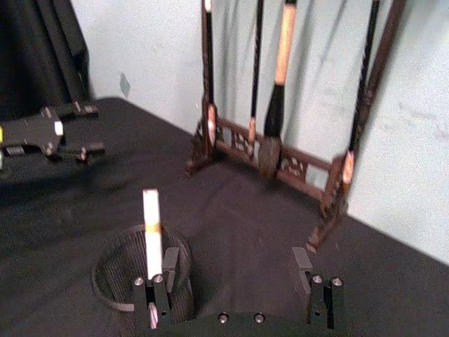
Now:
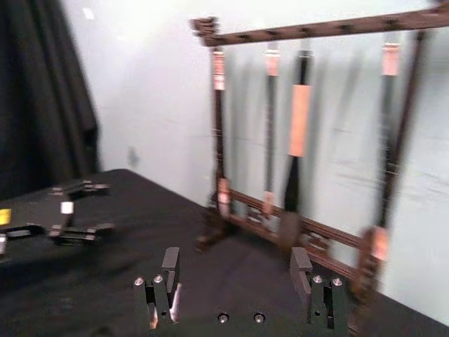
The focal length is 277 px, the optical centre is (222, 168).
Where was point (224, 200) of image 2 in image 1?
[211, 127]
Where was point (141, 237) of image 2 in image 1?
[133, 161]
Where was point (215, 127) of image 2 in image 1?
[204, 52]
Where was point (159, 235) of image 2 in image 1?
[150, 159]
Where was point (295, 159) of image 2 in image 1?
[277, 85]
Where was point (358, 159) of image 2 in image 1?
[340, 88]
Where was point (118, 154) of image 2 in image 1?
[108, 81]
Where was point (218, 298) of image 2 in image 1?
[202, 213]
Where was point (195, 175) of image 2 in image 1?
[185, 103]
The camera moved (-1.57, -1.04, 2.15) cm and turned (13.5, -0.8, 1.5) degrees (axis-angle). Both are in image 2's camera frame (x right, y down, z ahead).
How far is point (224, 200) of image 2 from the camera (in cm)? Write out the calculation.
In image 1: (211, 127)
Lens distortion: small
With the camera's turn undone = (211, 127) rotated by (-13.5, 0.8, -1.5) degrees = (215, 193)
Disparity in x = 215 − 224 = -9 px, too small to triangulate
Estimated depth ≈ 44.4 cm
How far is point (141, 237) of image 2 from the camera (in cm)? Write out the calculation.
In image 1: (133, 161)
Lens distortion: small
With the camera's turn undone = (133, 161) rotated by (-13.5, 0.8, -1.5) degrees = (136, 229)
Disparity in y = 229 − 237 = -8 px, too small to triangulate
Estimated depth ≈ 52.0 cm
